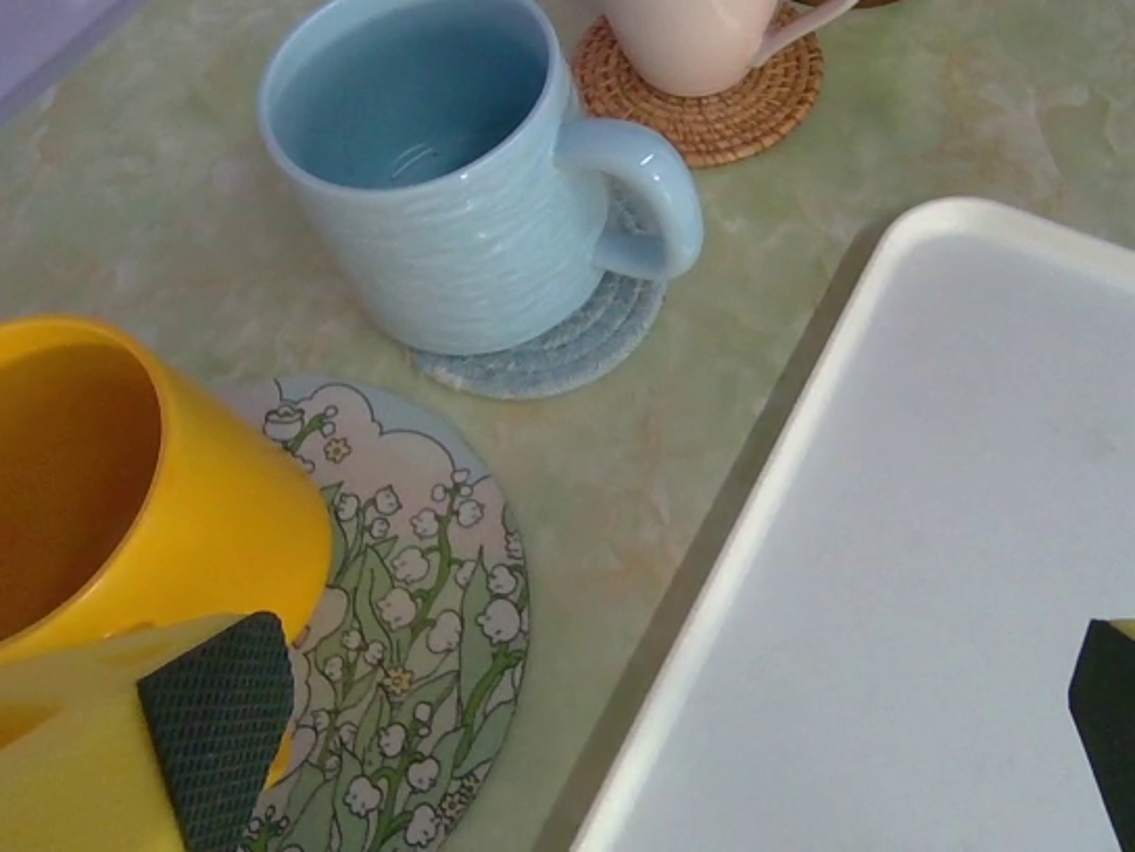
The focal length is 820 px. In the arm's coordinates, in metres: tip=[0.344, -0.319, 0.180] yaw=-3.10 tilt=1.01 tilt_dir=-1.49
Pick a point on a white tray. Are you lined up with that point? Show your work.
White tray: pixel (1085, 539)
Where the gripper would land if it went straight down: (719, 720)
Gap right in the image ~ 0.114 m
Gap up in the image ~ 0.052 m
Image right, in the arm's axes = (cos(yaw), sin(yaw)) = (cos(-3.10), sin(-3.10)) = (-0.999, -0.042)
Image up, in the arm's axes = (-sin(yaw), cos(yaw)) = (0.042, -0.999)
Move = gap right * image right + gap up * image up = 0.114 * (-0.999, -0.042) + 0.052 * (0.042, -0.999) = (-0.112, -0.057) m
Target = tip + move = (0.344, -0.319) + (-0.112, -0.057) = (0.232, -0.376) m
Distance to move = sqrt((-0.112)**2 + (-0.057)**2) = 0.126 m
Lined up (within 0.02 m)? 0.126 >= 0.02, so no
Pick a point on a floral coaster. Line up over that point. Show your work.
Floral coaster: pixel (418, 623)
Where the gripper would land if it went straight down: (719, 720)
Gap right in the image ~ -0.093 m
Gap up in the image ~ 0.028 m
Image right, in the arm's axes = (cos(yaw), sin(yaw)) = (cos(-3.10), sin(-3.10)) = (-0.999, -0.042)
Image up, in the arm's axes = (-sin(yaw), cos(yaw)) = (0.042, -0.999)
Move = gap right * image right + gap up * image up = -0.093 * (-0.999, -0.042) + 0.028 * (0.042, -0.999) = (0.094, -0.024) m
Target = tip + move = (0.344, -0.319) + (0.094, -0.024) = (0.438, -0.343) m
Distance to move = sqrt(0.094**2 + (-0.024)**2) = 0.097 m
Already lined up (within 0.02 m)? 0.097 >= 0.02, so no
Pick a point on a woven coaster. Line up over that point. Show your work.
Woven coaster: pixel (720, 111)
Where the gripper would land if it went straight down: (719, 720)
Gap right in the image ~ 0.005 m
Gap up in the image ~ 0.230 m
Image right, in the arm's axes = (cos(yaw), sin(yaw)) = (cos(-3.10), sin(-3.10)) = (-0.999, -0.042)
Image up, in the arm's axes = (-sin(yaw), cos(yaw)) = (0.042, -0.999)
Move = gap right * image right + gap up * image up = 0.005 * (-0.999, -0.042) + 0.230 * (0.042, -0.999) = (0.005, -0.230) m
Target = tip + move = (0.344, -0.319) + (0.005, -0.230) = (0.349, -0.549) m
Distance to move = sqrt(0.005**2 + (-0.230)**2) = 0.230 m
Already lined up (within 0.02 m)? 0.230 >= 0.02, so no
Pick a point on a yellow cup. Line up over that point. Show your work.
Yellow cup: pixel (105, 477)
Where the gripper would land if it went straight down: (719, 720)
Gap right in the image ~ -0.183 m
Gap up in the image ~ 0.063 m
Image right, in the arm's axes = (cos(yaw), sin(yaw)) = (cos(-3.10), sin(-3.10)) = (-0.999, -0.042)
Image up, in the arm's axes = (-sin(yaw), cos(yaw)) = (0.042, -0.999)
Move = gap right * image right + gap up * image up = -0.183 * (-0.999, -0.042) + 0.063 * (0.042, -0.999) = (0.185, -0.055) m
Target = tip + move = (0.344, -0.319) + (0.185, -0.055) = (0.529, -0.374) m
Distance to move = sqrt(0.185**2 + (-0.055)**2) = 0.193 m
Already lined up (within 0.02 m)? 0.193 >= 0.02, so no
